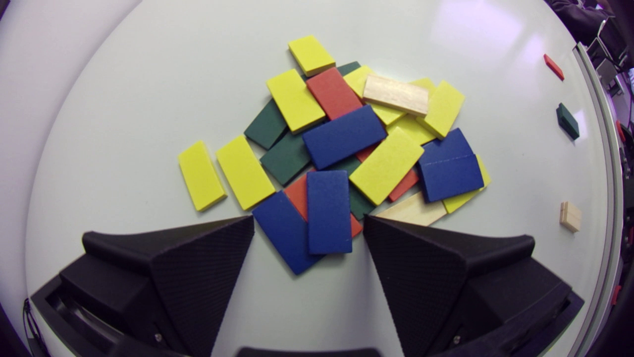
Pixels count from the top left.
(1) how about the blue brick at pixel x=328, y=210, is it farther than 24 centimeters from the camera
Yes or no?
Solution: no
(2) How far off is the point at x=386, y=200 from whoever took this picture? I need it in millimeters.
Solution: 117 millimeters
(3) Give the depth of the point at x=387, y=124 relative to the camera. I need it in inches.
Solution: 5 inches
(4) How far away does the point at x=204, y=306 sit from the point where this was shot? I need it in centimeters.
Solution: 6 centimeters
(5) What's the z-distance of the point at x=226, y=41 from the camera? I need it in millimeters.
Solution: 172 millimeters
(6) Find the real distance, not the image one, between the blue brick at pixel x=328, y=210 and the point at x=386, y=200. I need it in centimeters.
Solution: 3 centimeters
